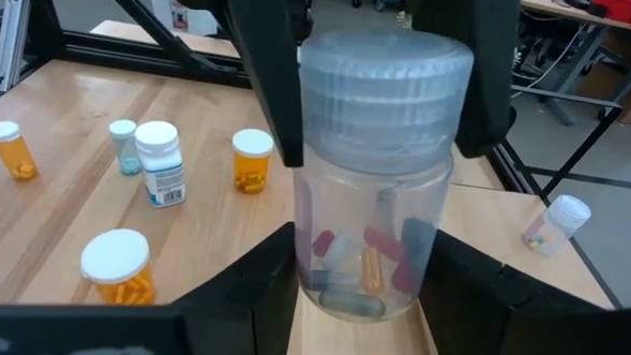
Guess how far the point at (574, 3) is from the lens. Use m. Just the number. 2.17
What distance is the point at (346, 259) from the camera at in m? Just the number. 0.08
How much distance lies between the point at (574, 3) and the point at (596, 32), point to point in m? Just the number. 0.37
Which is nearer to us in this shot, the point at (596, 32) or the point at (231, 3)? point at (231, 3)
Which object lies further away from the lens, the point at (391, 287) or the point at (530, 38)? point at (530, 38)
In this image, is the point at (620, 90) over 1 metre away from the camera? Yes.
